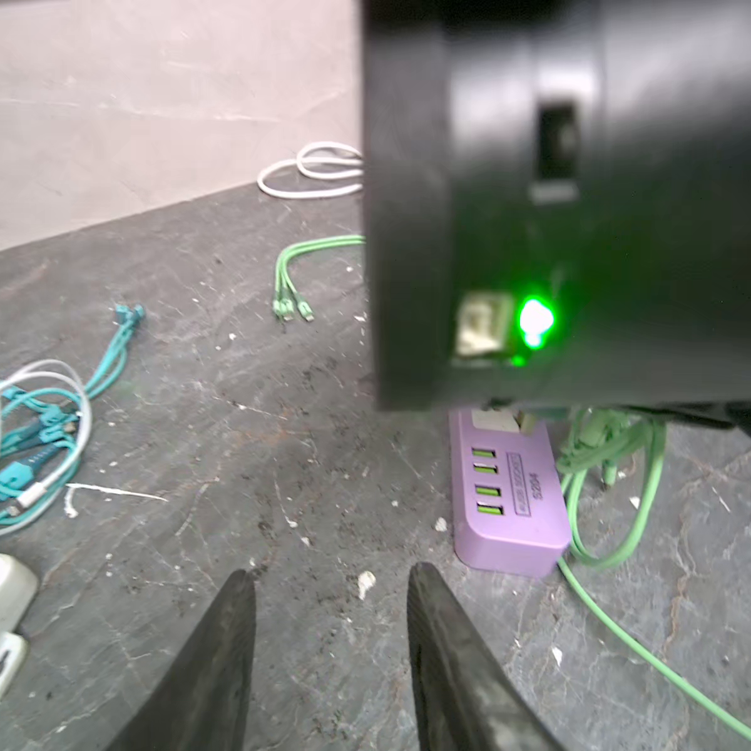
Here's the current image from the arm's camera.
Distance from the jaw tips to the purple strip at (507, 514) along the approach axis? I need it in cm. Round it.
approximately 9 cm
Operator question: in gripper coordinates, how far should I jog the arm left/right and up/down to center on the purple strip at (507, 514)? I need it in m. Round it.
0.09 m to the right and 0.07 m down
